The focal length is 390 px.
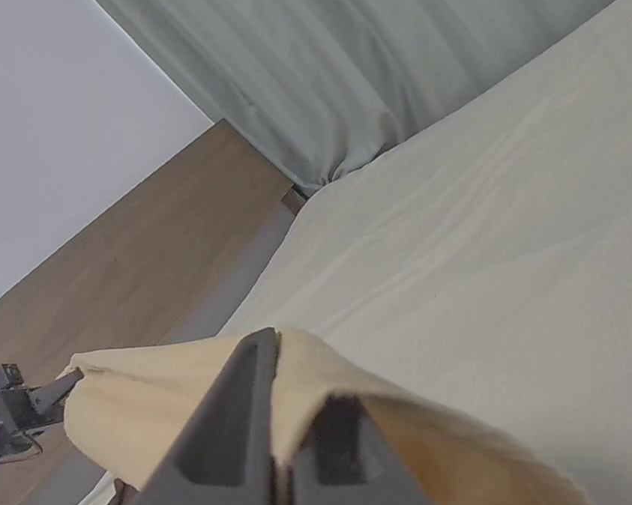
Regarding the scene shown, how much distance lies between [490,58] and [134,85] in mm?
1279

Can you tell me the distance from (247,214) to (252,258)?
0.527 ft

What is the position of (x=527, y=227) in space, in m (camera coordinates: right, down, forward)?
(0.292, -0.021, 0.514)

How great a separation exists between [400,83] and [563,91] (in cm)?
56.4

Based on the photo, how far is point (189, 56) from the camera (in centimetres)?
130.4

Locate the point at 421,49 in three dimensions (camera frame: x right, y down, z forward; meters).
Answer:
(0.319, -0.562, 0.998)

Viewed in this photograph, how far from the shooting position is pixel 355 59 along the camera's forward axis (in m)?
1.084

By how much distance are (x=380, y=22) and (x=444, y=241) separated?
2.328 feet

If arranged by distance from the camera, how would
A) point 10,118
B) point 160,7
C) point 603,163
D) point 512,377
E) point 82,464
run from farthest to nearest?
point 160,7
point 10,118
point 82,464
point 603,163
point 512,377

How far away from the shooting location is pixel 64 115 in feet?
3.674

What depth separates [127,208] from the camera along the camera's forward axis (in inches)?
44.61

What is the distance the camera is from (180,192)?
125.5 cm

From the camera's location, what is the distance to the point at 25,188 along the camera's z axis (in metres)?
0.992

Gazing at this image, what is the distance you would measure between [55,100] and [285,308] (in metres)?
1.060

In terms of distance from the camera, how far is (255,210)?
141.8 centimetres

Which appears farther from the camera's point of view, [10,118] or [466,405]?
[10,118]

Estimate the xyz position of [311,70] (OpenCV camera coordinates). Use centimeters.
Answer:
(-0.8, -59.4, 118.6)

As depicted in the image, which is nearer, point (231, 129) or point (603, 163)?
point (603, 163)

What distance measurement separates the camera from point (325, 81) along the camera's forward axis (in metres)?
1.199

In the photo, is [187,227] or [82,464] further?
[187,227]

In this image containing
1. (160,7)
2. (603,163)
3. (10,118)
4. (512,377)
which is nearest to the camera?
(512,377)

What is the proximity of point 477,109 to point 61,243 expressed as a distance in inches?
48.56

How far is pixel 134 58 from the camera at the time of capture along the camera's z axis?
134.3 cm
